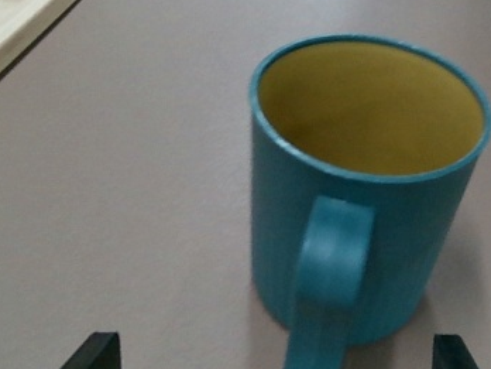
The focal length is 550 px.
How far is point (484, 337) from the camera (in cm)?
22.0
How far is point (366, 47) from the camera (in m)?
0.21
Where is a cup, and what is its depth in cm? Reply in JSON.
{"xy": [364, 190], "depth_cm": 15.0}
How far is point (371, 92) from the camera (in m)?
0.22
